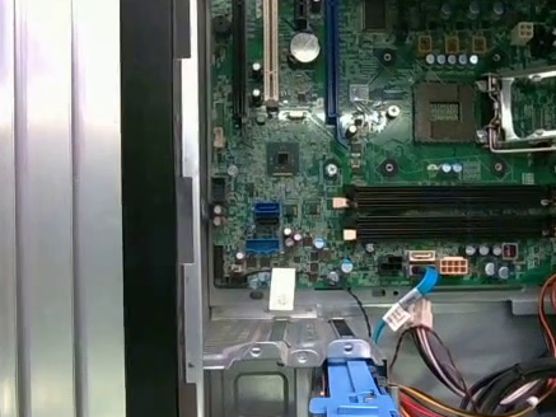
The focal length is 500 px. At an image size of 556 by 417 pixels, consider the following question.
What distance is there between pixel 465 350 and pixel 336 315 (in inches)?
3.74

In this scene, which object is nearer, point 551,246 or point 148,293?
point 148,293

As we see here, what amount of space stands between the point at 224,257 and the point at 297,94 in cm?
11.9

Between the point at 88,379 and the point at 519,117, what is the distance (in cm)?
35.0

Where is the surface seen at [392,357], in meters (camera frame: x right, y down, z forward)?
(0.080, 0.105, 0.340)

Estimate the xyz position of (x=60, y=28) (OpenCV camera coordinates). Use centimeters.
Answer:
(-15.1, -12.5, 37.3)

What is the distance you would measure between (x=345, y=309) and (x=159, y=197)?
190 mm

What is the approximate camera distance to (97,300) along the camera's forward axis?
0.36 meters

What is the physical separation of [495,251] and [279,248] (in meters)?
0.14

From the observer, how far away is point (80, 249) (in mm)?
360

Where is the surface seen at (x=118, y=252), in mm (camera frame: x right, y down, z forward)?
(-111, 31, 359)

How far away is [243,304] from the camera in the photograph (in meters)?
0.34

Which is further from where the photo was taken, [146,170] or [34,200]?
[34,200]

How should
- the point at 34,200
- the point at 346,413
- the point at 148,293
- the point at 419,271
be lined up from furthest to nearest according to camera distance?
the point at 34,200, the point at 419,271, the point at 148,293, the point at 346,413

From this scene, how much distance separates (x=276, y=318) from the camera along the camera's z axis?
323 mm

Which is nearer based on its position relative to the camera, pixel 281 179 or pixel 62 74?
pixel 281 179

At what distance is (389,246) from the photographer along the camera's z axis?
1.089 feet

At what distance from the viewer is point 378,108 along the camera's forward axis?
13.47 inches

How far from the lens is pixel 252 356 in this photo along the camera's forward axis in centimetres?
19.3

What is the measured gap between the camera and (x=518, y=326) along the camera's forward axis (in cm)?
33.6

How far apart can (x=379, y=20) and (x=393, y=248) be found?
15.5cm

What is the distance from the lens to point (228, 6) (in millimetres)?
350

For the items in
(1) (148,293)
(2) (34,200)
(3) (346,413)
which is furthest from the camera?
(2) (34,200)
